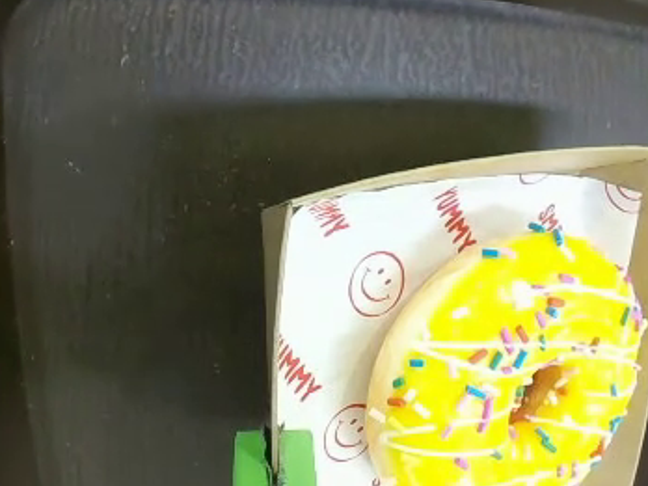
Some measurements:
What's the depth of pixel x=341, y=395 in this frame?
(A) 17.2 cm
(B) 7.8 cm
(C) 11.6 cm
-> A
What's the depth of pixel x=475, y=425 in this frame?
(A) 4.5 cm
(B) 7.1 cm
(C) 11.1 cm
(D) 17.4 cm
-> D
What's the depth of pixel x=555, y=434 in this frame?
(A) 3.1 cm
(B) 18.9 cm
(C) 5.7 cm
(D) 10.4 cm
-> B
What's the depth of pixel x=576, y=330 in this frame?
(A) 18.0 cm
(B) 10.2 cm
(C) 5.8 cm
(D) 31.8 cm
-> A
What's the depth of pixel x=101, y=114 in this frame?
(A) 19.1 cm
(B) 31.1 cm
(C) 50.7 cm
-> A
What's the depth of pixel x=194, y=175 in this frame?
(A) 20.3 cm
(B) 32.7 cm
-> A
